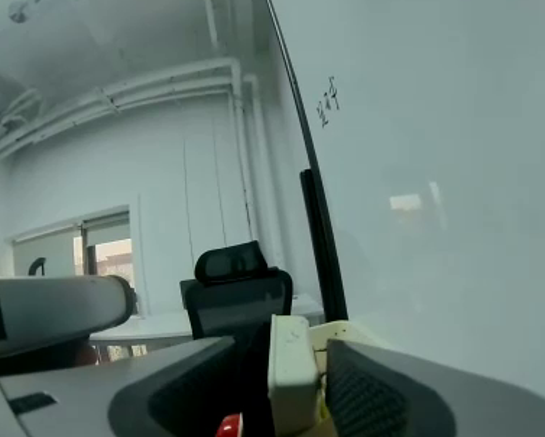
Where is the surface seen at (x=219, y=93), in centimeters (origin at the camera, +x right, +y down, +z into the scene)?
(-56.1, -131.0, 210.4)

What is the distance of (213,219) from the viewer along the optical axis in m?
1.868

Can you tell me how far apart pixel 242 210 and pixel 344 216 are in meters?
1.726

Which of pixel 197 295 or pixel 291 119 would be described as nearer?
pixel 197 295

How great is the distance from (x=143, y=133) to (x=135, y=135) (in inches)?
4.06

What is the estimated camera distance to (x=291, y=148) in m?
1.916

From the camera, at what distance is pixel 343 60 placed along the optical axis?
0.140 m

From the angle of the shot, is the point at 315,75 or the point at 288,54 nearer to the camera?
the point at 315,75

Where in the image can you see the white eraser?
[294, 376]

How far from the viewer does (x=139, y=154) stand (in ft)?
6.491

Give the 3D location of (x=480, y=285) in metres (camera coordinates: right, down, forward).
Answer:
(0.088, 0.027, 0.068)

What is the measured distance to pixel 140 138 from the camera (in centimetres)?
200.6

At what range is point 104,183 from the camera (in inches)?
75.87

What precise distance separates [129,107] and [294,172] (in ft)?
5.957

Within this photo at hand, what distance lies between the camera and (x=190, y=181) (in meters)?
1.933

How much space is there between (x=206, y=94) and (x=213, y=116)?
23.5cm

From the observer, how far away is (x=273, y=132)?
6.702 feet

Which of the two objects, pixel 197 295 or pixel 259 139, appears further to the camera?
pixel 259 139
